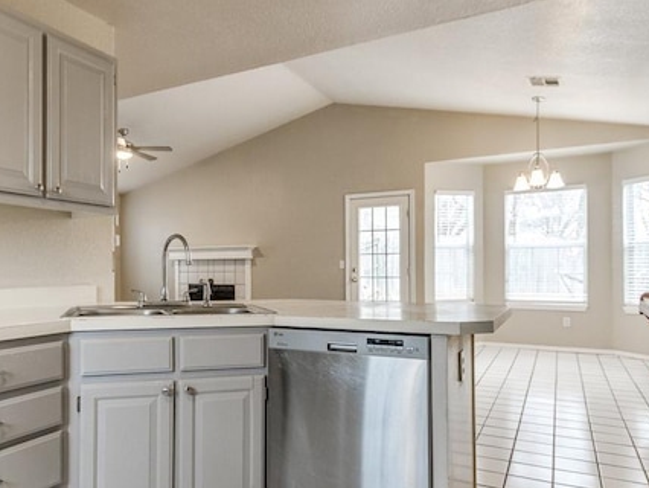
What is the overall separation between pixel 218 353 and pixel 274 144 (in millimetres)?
5797

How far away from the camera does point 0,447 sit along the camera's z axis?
1.49 m

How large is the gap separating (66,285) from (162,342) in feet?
2.69

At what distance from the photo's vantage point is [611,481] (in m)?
2.59

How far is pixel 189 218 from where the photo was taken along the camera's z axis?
782 cm

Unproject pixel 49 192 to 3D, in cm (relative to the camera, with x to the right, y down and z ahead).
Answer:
(-111, -20, 197)

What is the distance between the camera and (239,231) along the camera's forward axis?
24.6ft

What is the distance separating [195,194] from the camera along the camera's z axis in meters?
7.81

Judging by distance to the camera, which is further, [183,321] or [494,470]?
[494,470]

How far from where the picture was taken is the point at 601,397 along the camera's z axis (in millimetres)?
4238

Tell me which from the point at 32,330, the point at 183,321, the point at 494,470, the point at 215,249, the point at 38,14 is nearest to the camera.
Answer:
the point at 32,330

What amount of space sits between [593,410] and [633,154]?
3452 mm

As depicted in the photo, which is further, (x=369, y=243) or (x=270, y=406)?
(x=369, y=243)

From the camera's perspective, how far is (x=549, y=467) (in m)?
2.76

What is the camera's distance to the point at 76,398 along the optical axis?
171 centimetres

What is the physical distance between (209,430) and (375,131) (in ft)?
18.1

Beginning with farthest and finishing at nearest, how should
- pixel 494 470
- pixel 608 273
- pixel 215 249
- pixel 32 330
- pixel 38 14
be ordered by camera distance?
1. pixel 215 249
2. pixel 608 273
3. pixel 494 470
4. pixel 38 14
5. pixel 32 330

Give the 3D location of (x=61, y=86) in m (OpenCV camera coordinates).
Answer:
(-1.08, -0.64, 2.02)

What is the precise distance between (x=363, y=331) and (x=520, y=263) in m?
5.42

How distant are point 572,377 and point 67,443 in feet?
15.3

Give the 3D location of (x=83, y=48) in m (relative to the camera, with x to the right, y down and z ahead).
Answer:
(-1.03, -0.83, 2.11)

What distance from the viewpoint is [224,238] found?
7590mm

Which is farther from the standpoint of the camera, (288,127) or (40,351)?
(288,127)
